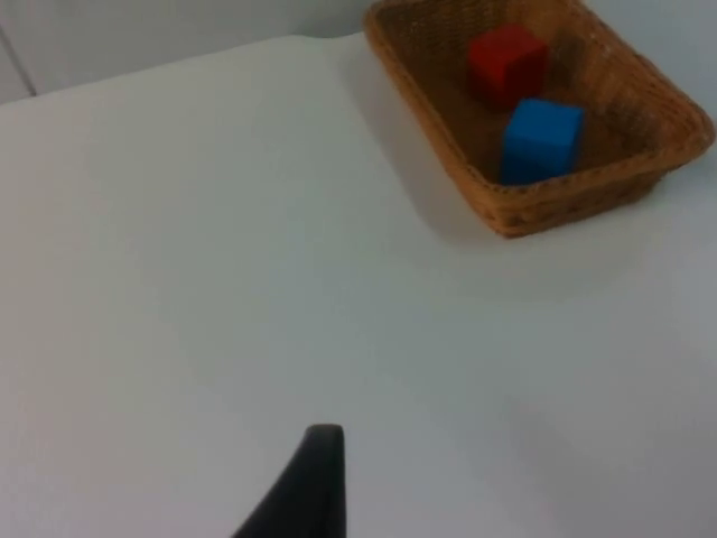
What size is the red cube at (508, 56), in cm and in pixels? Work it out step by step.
True span ≈ 7.3 cm
Edge pixels: (508, 25), (508, 109)
Span in the image = 109 − 25 = 84 px
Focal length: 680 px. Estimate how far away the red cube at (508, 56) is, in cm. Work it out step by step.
Distance from the camera = focal length × true span / span in the image = 680 × 7.3 / 84 = 59.1 cm
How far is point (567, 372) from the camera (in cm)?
45.6
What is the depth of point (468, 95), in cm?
64.2
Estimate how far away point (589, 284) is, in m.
0.503
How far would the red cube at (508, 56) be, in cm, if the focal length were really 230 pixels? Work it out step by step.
Distance from the camera = focal length × true span / span in the image = 230 × 7.3 / 84 = 20.0 cm
